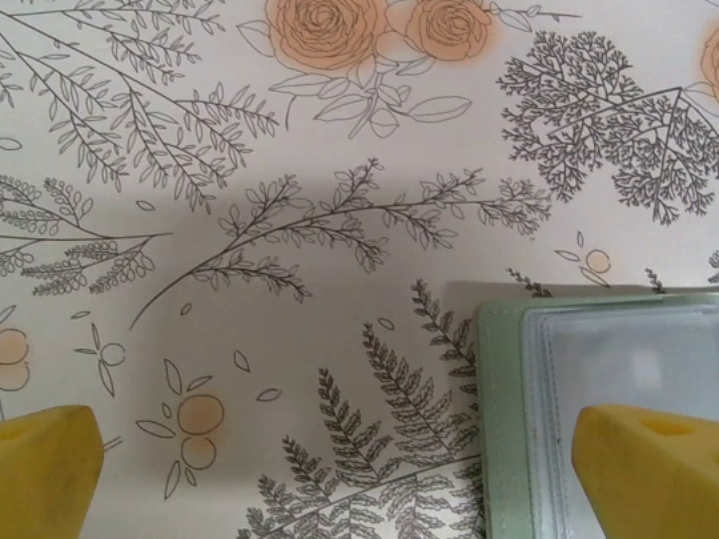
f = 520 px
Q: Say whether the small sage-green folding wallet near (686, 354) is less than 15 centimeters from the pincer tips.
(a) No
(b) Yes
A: (b) Yes
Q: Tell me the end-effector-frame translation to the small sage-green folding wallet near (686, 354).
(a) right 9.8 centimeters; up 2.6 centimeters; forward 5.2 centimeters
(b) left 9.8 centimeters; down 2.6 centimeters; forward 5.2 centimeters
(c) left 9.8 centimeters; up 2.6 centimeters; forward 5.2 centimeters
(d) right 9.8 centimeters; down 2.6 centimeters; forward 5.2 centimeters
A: (d) right 9.8 centimeters; down 2.6 centimeters; forward 5.2 centimeters
